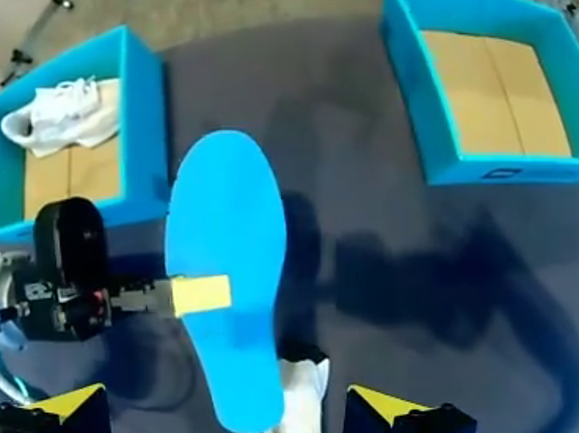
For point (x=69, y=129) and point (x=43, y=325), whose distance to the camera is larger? point (x=69, y=129)
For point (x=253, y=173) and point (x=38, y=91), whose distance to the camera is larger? point (x=38, y=91)
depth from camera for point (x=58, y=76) 45.3 cm
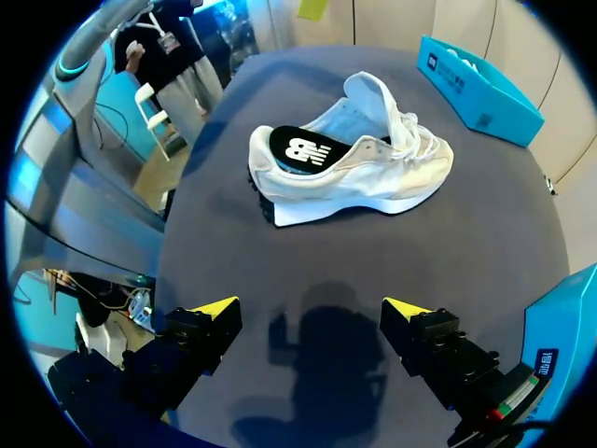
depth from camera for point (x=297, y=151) 19.6 cm
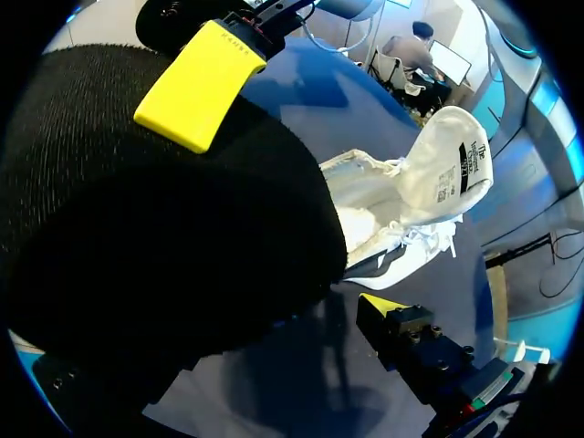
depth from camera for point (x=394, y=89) 140.1 cm
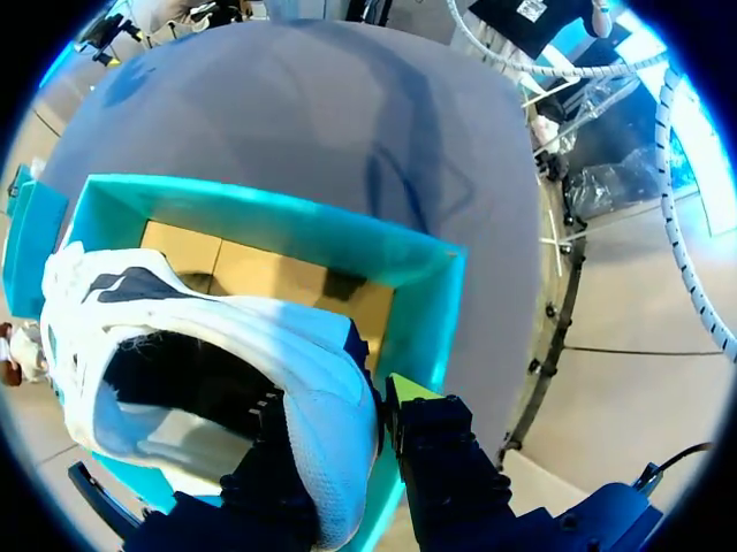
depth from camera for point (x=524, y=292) 31.3 cm
